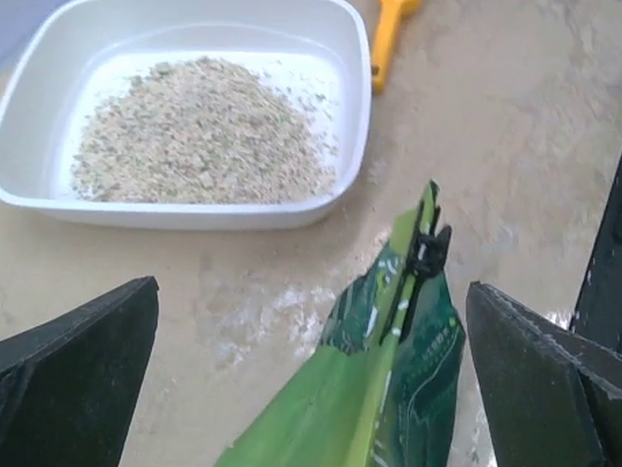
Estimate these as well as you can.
> Need depth of the point at (86, 33) from the camera.
0.603m
> the point at (179, 38) further from lens than the point at (327, 280)
(yes/no)
yes
> What depth does the camera see the point at (230, 133) at?
0.554m
> I need to know which is nearer the camera, the point at (485, 450) or the point at (243, 61).
the point at (485, 450)
> i need the depth for the point at (535, 49)
0.605m
> Please determine how far apart the point at (86, 33) and the point at (485, 450) are.
0.594m
> How far is the point at (535, 49) away from the point at (179, 38)?
0.424m
